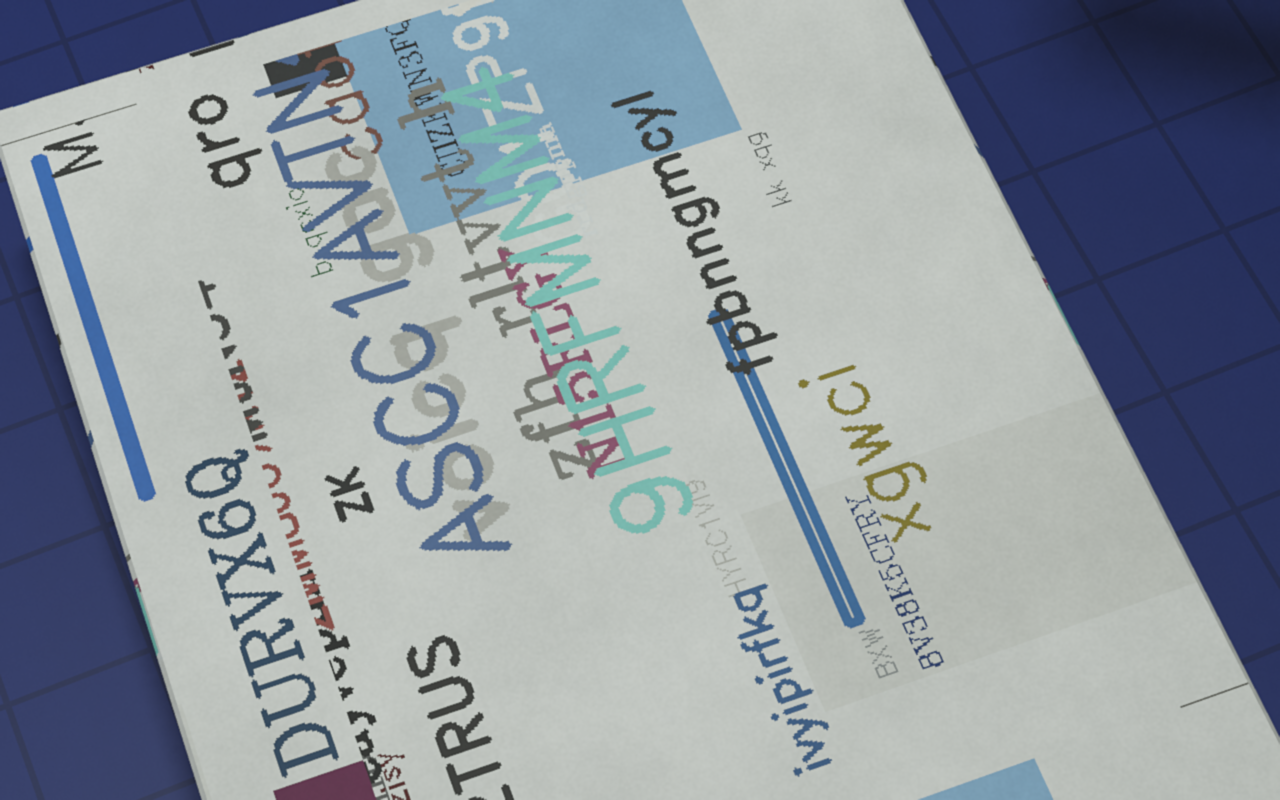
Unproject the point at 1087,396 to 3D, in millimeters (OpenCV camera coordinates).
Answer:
(74, -1, 514)

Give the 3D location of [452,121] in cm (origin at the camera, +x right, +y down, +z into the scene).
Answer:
(-3.3, -4.9, 54.6)

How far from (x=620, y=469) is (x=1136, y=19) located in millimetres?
162

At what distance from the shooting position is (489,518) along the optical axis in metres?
0.506

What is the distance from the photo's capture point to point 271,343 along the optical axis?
524mm

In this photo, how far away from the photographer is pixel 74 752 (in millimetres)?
534

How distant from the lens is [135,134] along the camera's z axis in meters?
0.547

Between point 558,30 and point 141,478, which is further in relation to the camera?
point 558,30

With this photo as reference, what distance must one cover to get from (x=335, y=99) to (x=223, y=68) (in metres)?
0.022

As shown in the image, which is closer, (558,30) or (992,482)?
(992,482)

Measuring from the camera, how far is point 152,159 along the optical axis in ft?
1.785

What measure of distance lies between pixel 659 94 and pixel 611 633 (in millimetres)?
106

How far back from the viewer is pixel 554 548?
19.81 inches

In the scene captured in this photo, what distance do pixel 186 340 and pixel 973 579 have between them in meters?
0.139

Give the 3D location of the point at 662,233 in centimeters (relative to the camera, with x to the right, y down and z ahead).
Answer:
(0.4, -2.9, 53.3)

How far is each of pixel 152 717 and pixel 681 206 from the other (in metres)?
0.128

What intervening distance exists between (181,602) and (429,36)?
11.8 centimetres

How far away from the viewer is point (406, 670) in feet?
1.618

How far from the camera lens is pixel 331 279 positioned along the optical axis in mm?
530

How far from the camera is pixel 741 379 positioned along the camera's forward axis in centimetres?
51.8
